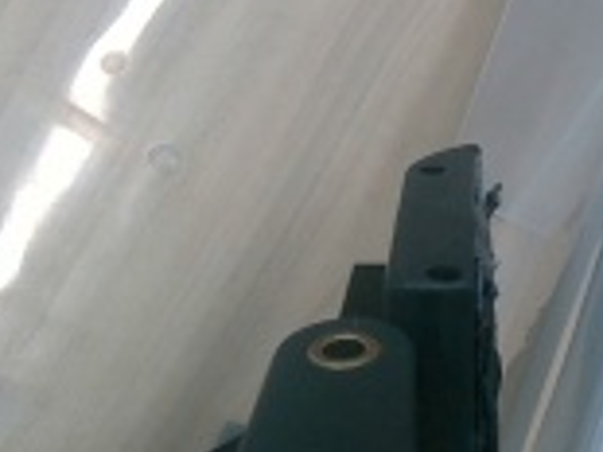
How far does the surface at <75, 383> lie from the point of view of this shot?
6.5 inches
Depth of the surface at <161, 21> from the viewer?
7.4 inches
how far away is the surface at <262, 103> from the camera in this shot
7.1 inches
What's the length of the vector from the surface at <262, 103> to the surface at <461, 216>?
3.7 inches
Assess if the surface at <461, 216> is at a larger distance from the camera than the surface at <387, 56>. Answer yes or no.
no
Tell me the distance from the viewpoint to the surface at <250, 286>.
6.6 inches
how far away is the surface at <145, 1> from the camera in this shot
7.4 inches
